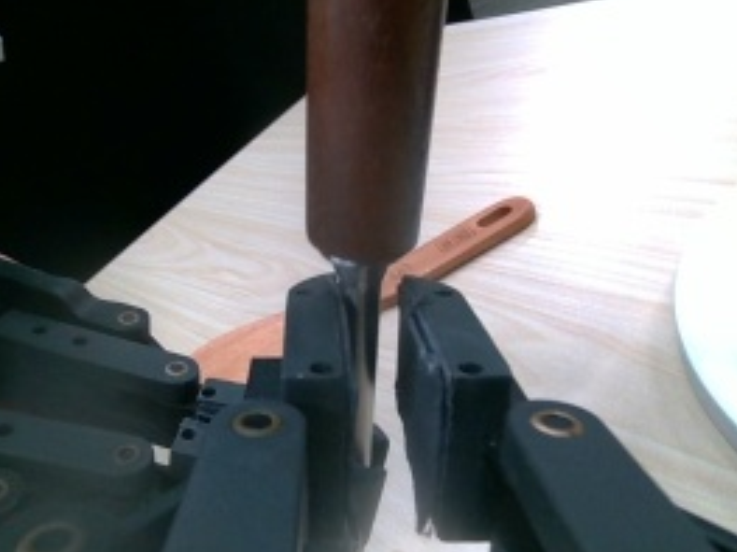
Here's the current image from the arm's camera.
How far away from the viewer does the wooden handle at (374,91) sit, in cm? 8.1 centimeters
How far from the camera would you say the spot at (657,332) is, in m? 0.239 meters
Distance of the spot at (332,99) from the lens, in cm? 8.3 centimeters
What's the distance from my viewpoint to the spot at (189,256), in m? 0.460 meters
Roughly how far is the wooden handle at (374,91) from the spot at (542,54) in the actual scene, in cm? 42.6 centimeters
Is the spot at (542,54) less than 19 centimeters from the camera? No
